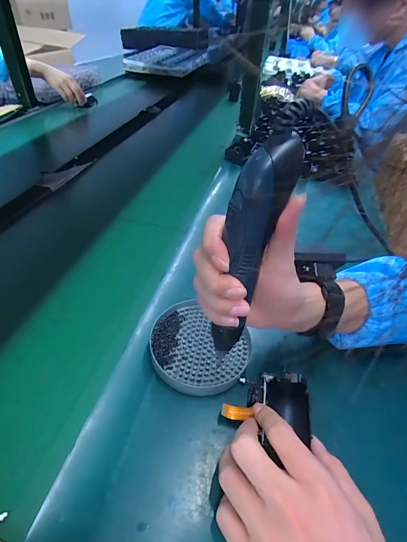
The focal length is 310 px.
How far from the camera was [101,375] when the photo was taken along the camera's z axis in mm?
329

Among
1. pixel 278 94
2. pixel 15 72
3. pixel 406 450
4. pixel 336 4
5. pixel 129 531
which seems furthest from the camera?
pixel 336 4

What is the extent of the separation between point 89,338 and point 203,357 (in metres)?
0.14

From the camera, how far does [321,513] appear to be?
0.20 metres

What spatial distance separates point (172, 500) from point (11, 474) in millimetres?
139

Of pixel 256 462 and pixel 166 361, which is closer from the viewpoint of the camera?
pixel 256 462

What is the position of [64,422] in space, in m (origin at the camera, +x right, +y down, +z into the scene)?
(-0.131, 0.142, 0.288)

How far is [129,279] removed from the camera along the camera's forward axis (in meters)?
0.45

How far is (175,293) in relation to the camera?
0.42 meters

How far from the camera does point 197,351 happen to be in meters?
0.34

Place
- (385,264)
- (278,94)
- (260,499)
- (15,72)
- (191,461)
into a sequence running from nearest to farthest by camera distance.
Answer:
(260,499) < (191,461) < (385,264) < (15,72) < (278,94)

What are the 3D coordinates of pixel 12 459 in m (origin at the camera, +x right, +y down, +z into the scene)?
(-0.167, 0.165, 0.267)

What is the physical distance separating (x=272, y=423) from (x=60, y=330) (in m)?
0.27

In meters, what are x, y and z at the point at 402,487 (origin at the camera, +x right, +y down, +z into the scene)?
(0.180, 0.195, 0.276)

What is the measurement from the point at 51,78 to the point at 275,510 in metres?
1.21

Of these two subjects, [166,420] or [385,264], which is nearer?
[166,420]

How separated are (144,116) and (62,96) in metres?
0.28

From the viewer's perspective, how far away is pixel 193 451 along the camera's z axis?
0.920ft

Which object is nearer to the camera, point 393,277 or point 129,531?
point 129,531

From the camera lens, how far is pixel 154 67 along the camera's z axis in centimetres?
138.6

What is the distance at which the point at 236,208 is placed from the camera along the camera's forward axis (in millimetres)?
215

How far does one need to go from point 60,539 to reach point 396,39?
1.34m

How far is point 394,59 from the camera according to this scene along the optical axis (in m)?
0.96
